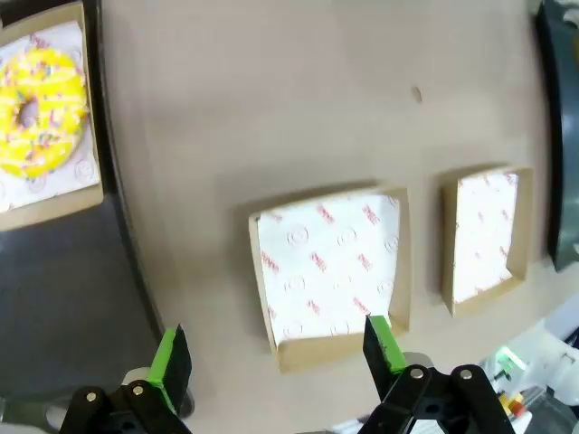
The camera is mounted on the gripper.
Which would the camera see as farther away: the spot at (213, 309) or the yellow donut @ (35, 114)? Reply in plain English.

The spot at (213, 309) lies farther out.

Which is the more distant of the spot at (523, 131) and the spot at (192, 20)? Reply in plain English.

The spot at (523, 131), it's more distant.

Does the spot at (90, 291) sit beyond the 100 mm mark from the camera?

Yes

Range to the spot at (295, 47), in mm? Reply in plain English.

The spot at (295, 47) sits about 238 mm away.

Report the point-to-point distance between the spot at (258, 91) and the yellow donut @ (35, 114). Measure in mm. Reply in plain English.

Looks like 172 mm.

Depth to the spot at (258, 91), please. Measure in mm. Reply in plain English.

Depth: 240 mm.

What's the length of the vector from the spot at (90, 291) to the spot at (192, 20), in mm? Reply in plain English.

Best guess: 234 mm.

